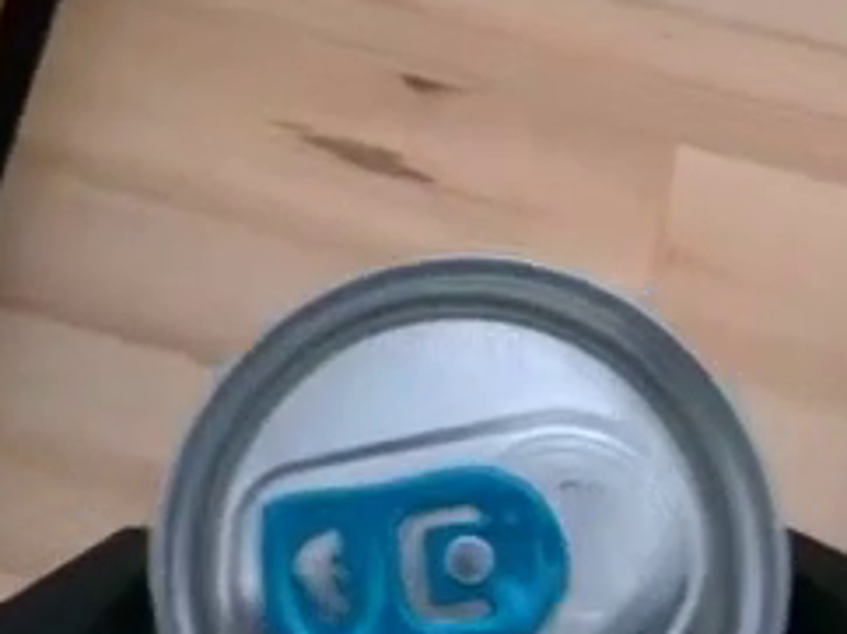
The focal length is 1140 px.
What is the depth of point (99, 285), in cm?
24.1
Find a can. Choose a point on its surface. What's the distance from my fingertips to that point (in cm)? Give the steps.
Where the fingertips would meet: pixel (463, 561), depth ~ 10.9 cm
Can: pixel (477, 562), depth ~ 9.1 cm
Forward = object depth - fingertip depth = 9.1 - 10.9 = -1.8 cm
Right of the fingertips ~ -0.1 cm
Down from the fingertips ~ -0.3 cm
Total distance = sqrt(forward**2 + right**2 + down**2) = sqrt((-1.8)**2 + (-0.1)**2 + (-0.3)**2) = 1.8 cm
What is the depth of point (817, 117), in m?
0.259
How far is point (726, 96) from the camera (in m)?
0.258
